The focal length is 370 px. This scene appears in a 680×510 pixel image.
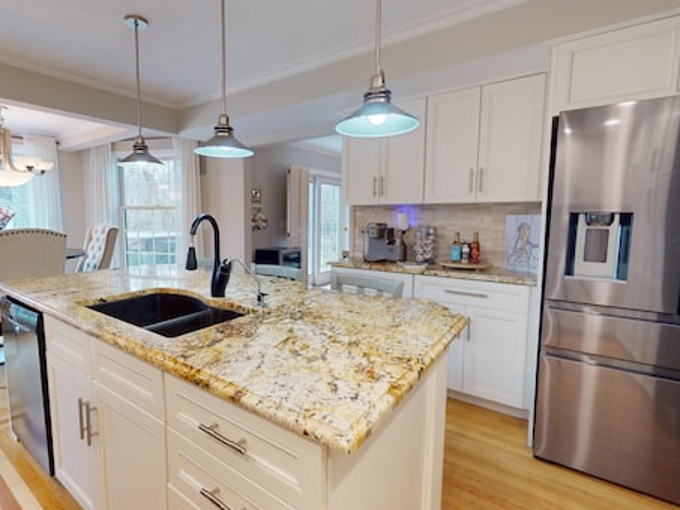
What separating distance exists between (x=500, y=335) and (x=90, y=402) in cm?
230

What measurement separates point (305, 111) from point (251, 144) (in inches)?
50.8

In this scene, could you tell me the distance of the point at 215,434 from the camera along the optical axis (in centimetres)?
88

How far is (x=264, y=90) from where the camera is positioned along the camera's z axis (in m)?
3.01

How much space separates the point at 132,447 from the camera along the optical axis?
1.15m

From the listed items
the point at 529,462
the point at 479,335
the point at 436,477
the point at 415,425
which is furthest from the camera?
the point at 479,335

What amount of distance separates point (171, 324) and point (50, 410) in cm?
74

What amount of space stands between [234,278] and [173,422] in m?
1.20

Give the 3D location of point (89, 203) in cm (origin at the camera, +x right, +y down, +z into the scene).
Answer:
(-348, -72, 466)

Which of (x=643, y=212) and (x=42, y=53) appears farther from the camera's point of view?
(x=42, y=53)

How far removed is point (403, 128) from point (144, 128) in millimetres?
2913

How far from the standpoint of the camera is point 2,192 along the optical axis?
391 centimetres

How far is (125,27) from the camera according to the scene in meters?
2.09

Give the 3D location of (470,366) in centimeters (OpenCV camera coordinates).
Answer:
(85, 75, 267)

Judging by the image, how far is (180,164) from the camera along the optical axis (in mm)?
4279

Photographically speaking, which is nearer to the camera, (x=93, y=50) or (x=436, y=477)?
(x=436, y=477)

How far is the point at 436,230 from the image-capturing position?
10.6ft

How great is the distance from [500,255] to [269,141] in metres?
2.55

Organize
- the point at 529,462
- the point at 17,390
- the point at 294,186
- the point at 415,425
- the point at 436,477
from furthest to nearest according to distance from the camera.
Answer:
1. the point at 294,186
2. the point at 529,462
3. the point at 17,390
4. the point at 436,477
5. the point at 415,425

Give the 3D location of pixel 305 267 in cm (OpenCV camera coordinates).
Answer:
(-60, 20, 601)

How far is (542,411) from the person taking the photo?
214 cm

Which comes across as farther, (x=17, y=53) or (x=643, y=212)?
(x=17, y=53)

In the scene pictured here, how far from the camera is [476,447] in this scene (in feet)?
7.42
